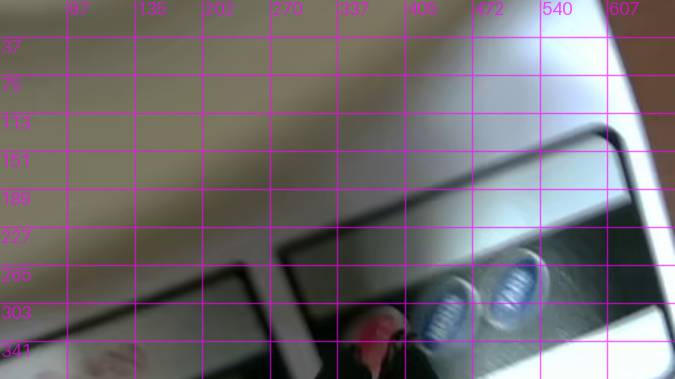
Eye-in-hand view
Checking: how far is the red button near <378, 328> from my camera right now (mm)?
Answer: approximately 106 millimeters
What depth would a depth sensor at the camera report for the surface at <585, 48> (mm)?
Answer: approximately 104 millimeters
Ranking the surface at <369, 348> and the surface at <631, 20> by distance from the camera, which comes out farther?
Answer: the surface at <631, 20>
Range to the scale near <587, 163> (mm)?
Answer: approximately 105 millimeters
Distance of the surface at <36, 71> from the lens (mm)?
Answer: approximately 98 millimeters
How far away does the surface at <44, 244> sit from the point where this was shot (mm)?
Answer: approximately 101 millimeters
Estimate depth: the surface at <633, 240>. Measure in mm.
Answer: approximately 107 millimeters
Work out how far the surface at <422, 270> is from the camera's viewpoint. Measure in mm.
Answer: approximately 106 millimeters
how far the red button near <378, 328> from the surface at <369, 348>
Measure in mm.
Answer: approximately 4 millimeters
